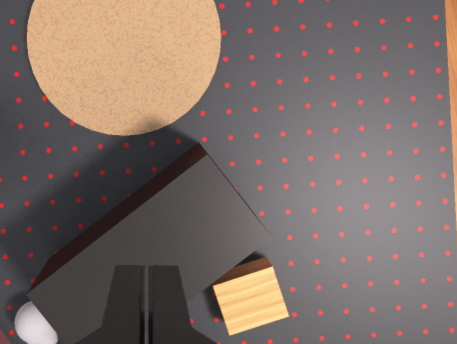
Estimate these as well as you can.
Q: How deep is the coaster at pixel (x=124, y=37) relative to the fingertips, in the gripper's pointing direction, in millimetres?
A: about 160 millimetres
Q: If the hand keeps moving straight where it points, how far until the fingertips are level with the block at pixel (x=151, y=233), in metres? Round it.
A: about 0.08 metres
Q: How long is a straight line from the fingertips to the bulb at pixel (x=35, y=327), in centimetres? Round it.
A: about 15 centimetres
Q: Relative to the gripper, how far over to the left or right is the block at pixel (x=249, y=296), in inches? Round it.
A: 2 inches right
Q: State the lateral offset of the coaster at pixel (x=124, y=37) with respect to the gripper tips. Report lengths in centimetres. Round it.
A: 1 centimetre left
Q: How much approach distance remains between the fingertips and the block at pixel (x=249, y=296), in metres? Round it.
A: about 0.10 metres
